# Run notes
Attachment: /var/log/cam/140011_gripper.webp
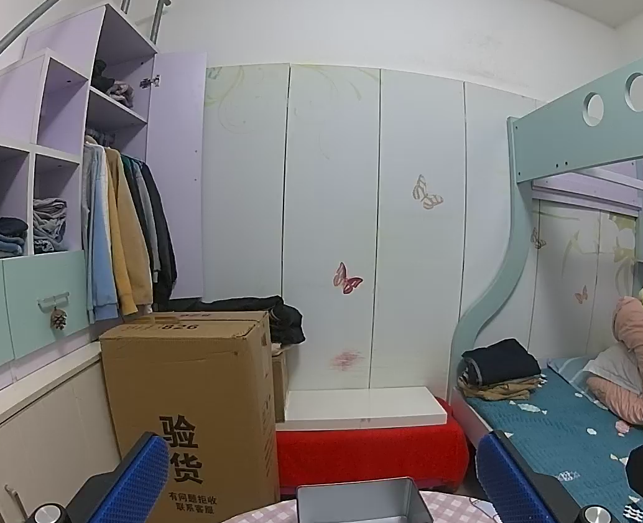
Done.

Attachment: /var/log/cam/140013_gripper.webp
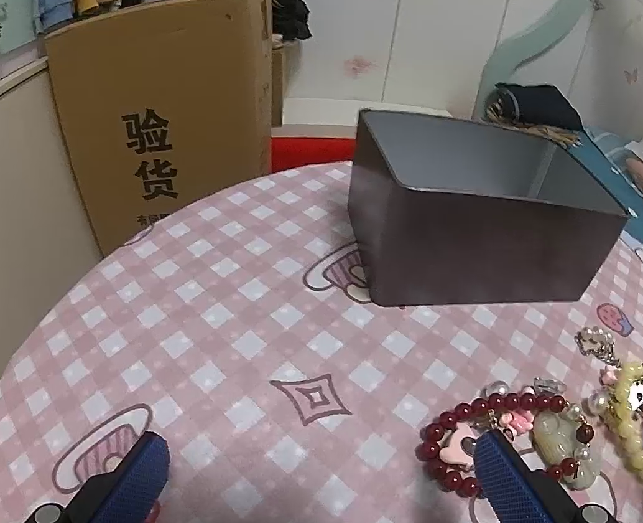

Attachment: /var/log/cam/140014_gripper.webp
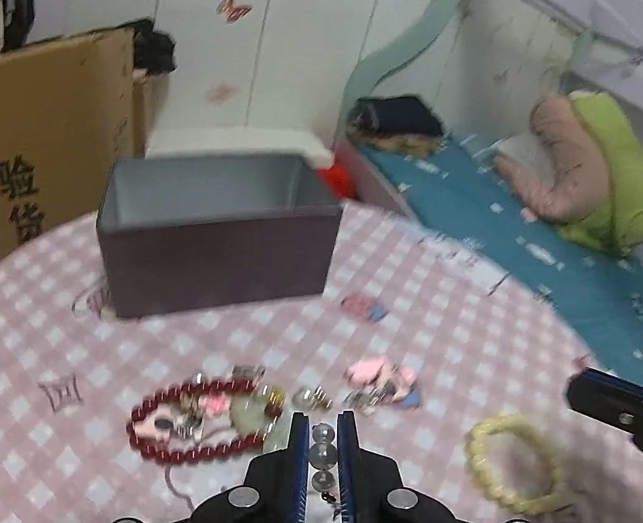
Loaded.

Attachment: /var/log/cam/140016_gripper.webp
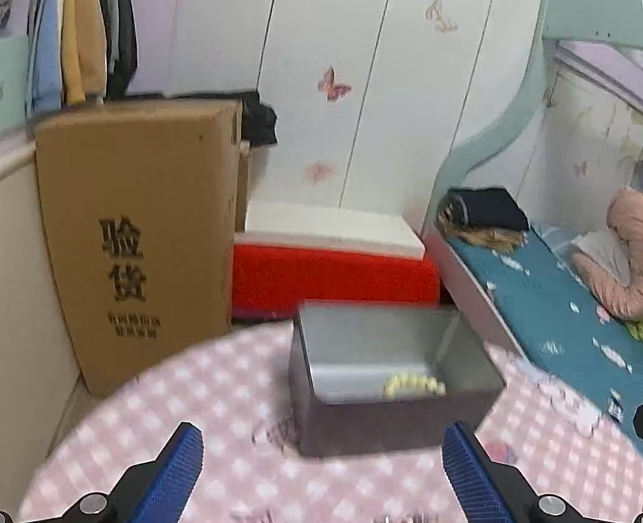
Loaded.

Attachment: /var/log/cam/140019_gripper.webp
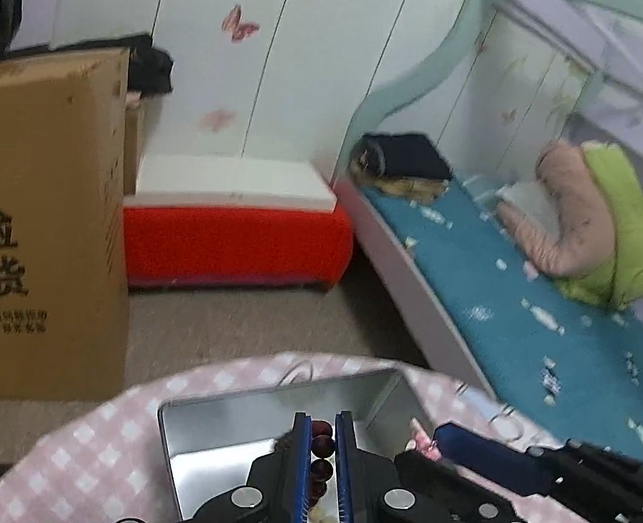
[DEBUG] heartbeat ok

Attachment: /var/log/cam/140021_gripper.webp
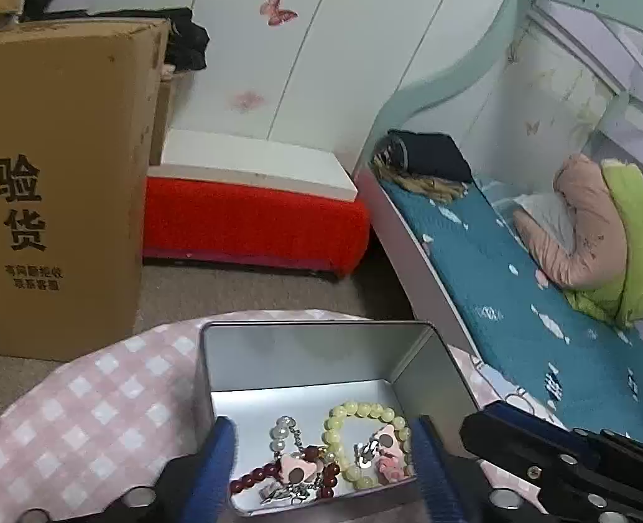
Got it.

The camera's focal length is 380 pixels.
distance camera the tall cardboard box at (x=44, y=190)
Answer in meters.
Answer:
0.59 metres
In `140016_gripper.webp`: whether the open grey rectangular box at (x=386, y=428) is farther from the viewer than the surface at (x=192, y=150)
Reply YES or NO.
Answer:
NO
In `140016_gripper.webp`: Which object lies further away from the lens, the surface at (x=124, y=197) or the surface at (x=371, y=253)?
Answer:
the surface at (x=371, y=253)
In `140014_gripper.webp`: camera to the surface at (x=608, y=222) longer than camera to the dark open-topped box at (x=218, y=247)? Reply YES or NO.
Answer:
YES
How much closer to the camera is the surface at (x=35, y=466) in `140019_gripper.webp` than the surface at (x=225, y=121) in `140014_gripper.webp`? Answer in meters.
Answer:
1.28 metres
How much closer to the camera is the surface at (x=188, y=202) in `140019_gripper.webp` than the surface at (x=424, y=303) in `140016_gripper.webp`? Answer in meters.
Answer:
0.32 metres
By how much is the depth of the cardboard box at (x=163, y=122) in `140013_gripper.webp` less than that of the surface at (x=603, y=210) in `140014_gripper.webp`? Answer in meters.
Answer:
0.41 metres
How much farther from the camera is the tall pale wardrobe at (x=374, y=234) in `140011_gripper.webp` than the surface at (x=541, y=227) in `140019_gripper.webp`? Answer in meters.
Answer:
0.35 metres
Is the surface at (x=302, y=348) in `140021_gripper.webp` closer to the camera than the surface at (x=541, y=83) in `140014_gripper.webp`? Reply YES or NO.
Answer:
YES
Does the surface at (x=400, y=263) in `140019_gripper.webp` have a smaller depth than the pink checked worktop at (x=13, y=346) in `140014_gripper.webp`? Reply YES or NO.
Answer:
NO
